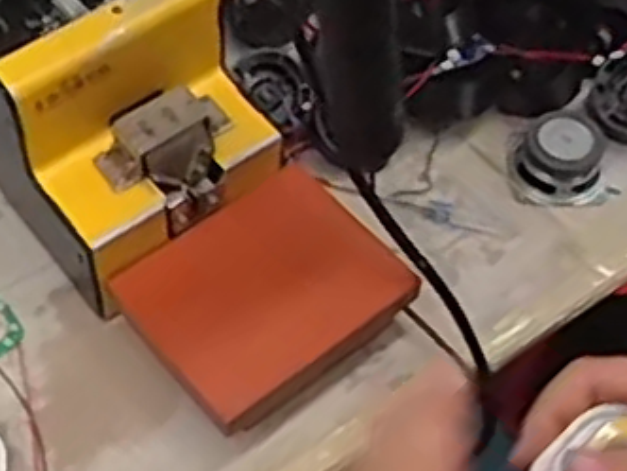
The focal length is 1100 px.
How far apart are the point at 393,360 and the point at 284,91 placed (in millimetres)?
180

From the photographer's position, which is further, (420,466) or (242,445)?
(242,445)

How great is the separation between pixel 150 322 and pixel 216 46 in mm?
152

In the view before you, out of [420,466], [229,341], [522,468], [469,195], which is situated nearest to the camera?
[420,466]

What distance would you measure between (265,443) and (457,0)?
29.2 centimetres

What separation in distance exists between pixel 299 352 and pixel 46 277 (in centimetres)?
16.1

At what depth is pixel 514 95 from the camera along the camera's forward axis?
677 millimetres

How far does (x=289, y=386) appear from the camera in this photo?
55.6 centimetres

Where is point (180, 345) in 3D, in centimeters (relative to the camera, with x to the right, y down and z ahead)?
(-6.8, 5.6, 55.7)

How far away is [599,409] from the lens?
16.68 inches

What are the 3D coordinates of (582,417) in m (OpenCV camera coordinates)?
(0.102, 0.069, 0.425)

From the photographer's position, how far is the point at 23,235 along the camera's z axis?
631mm

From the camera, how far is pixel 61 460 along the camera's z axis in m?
0.560

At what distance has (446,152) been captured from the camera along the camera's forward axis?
674 mm

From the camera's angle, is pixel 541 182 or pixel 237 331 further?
pixel 541 182

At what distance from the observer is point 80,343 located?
59.5cm

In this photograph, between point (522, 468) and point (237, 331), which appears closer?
point (522, 468)

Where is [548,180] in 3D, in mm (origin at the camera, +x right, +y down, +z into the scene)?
(136, -32, 655)

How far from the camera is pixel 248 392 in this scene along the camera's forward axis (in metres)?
0.546

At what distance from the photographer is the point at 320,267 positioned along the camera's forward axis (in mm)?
581

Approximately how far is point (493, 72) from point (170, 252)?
237 millimetres

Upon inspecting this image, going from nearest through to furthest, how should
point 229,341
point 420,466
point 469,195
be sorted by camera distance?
point 420,466
point 229,341
point 469,195

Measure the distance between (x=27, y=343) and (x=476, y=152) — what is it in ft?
0.948
